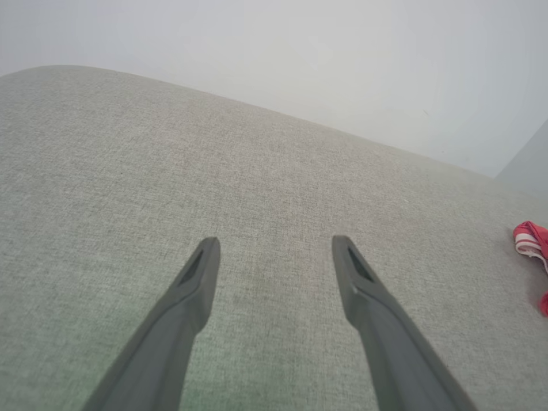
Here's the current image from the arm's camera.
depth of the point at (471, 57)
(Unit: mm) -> 490 mm
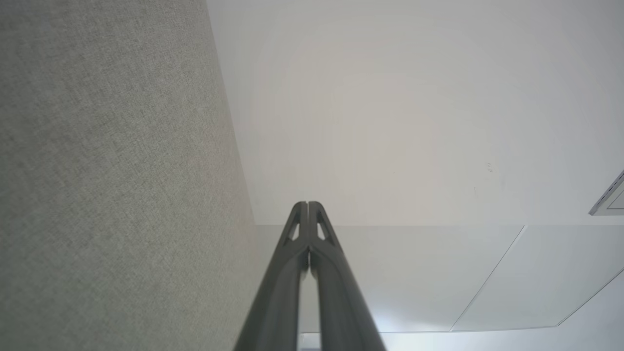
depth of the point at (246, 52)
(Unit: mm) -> 517 mm
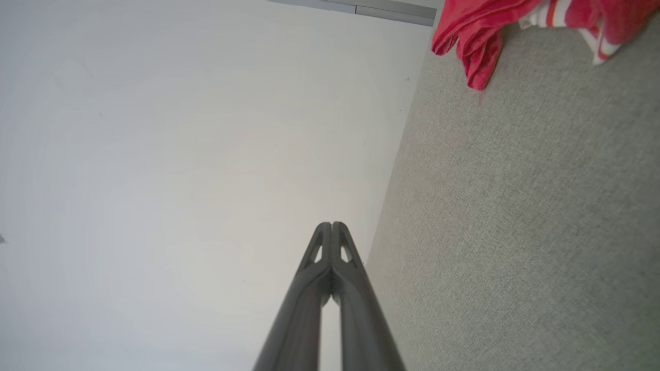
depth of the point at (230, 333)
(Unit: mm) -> 812 mm
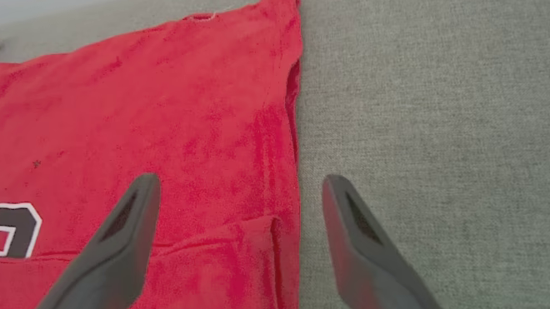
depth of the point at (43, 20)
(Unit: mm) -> 361 mm
